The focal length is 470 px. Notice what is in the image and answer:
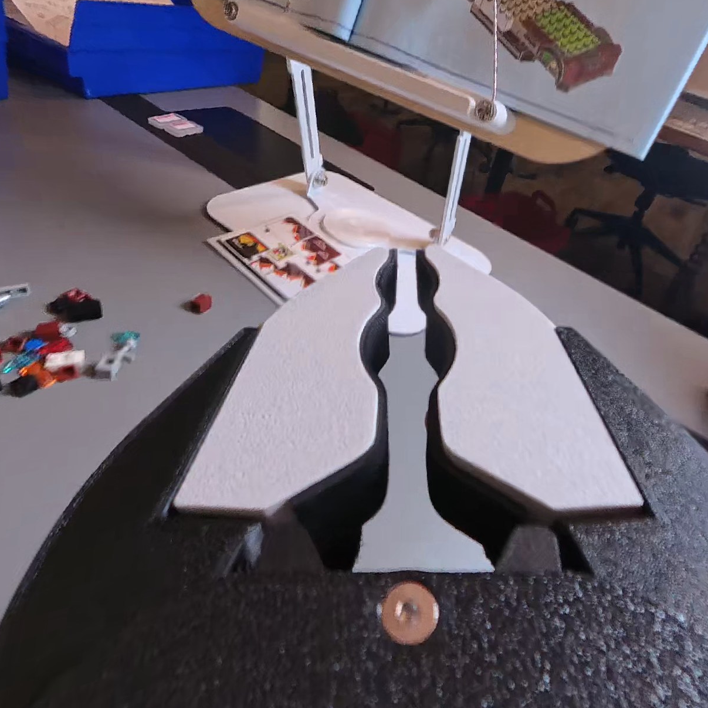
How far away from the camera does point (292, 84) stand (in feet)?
1.145

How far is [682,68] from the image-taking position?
201 millimetres

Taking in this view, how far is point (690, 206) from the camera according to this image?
2.799 metres

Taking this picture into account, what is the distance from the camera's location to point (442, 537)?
241mm

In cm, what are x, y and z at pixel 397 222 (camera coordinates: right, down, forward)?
(4.6, -13.2, 44.3)

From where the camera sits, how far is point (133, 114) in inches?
20.55

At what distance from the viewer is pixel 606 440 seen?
2.80 inches

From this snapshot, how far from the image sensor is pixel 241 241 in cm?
37.9

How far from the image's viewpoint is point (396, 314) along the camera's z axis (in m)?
0.348

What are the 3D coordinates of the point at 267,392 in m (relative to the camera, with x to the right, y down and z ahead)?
(-0.014, 0.005, 0.086)

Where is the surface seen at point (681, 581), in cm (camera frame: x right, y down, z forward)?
(3.9, 2.6, 5.6)

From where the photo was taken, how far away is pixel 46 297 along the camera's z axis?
0.309 m
